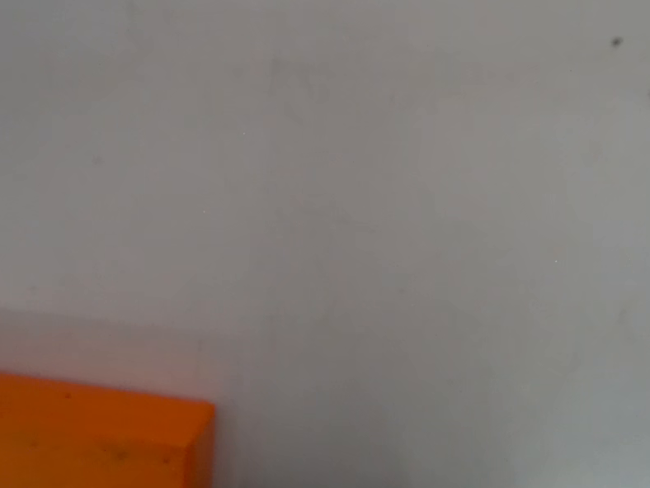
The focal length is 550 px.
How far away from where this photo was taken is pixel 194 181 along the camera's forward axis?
0.089 metres

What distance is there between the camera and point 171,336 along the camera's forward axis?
95 millimetres

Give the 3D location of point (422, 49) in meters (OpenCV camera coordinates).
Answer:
(0.015, -0.027, 0.083)

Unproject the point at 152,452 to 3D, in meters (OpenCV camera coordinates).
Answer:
(-0.026, 0.029, 0.084)

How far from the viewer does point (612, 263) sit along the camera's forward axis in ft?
0.282

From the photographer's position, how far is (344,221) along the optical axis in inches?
3.49

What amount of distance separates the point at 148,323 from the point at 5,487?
3.1 cm

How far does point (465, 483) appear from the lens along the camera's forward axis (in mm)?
95

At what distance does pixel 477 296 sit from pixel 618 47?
0.040 meters

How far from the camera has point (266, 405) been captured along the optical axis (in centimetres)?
9.6

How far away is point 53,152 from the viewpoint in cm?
9.0

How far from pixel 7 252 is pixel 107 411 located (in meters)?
0.030

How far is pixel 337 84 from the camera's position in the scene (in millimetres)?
85

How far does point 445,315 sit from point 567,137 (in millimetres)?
32

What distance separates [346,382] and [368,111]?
4.2cm

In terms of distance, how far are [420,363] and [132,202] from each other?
53 millimetres

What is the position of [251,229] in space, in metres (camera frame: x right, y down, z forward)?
(-0.012, -0.002, 0.090)

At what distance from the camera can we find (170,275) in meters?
0.093
